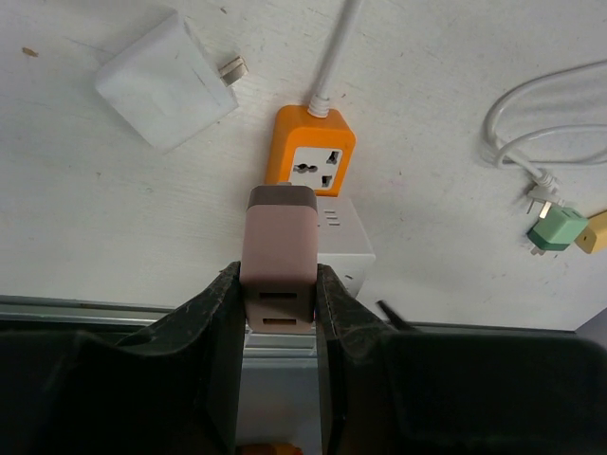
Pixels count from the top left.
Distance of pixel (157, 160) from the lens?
Its depth is about 25.8 centimetres.
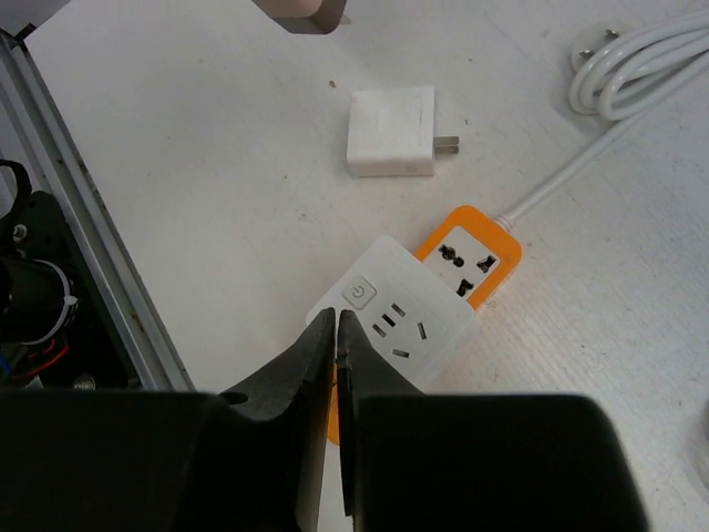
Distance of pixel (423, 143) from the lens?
Its depth is about 27.1 centimetres.
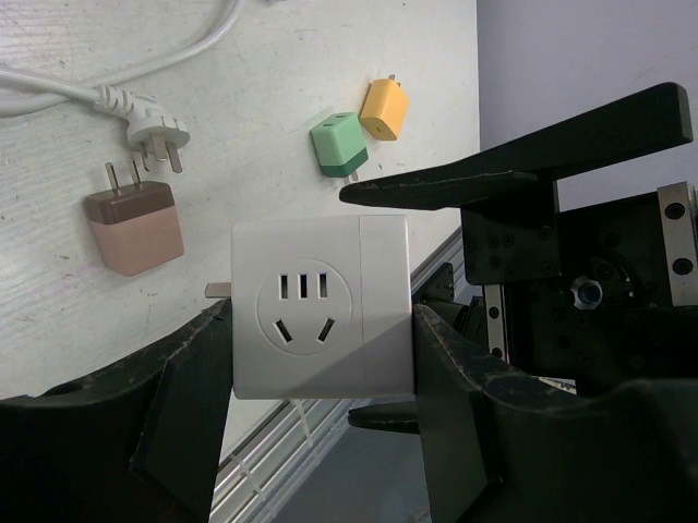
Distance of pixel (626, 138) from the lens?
Its depth is about 14.6 centimetres.
